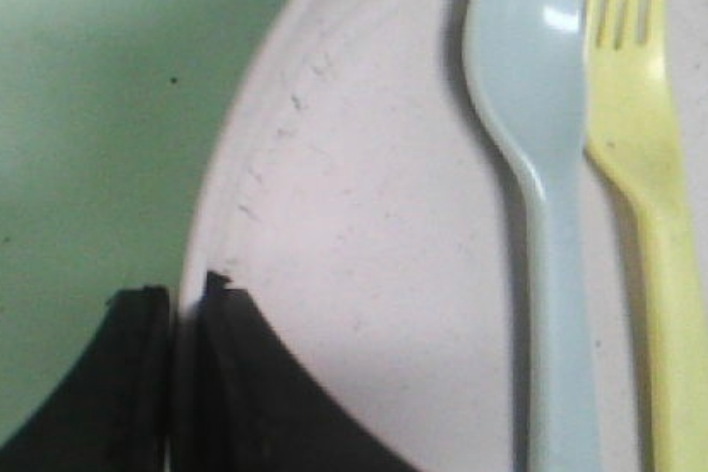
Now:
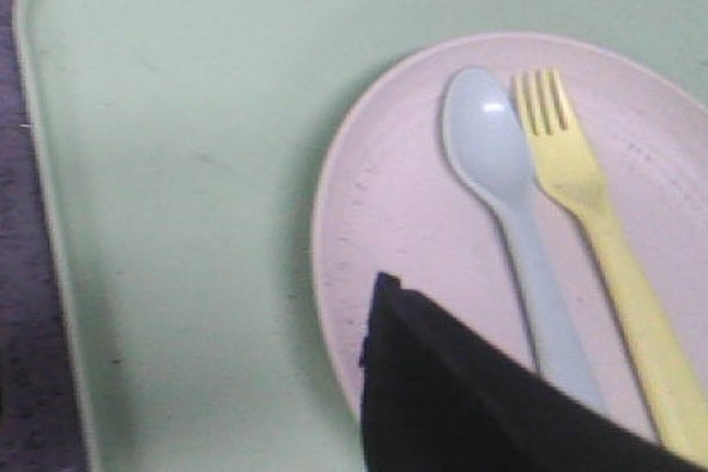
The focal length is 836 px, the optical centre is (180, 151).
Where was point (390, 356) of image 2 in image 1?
on the gripper
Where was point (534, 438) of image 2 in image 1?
on the gripper
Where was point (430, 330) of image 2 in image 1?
on the gripper
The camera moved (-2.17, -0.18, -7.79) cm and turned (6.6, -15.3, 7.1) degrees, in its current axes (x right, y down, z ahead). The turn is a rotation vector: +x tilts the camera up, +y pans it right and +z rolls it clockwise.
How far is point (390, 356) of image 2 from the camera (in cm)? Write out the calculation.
Match in image 1: it moves with the camera, so can't triangulate
Depth by eye: about 10.9 cm
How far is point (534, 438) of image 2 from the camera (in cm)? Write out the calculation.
Match in image 1: it moves with the camera, so can't triangulate
Depth by eye: about 7.8 cm
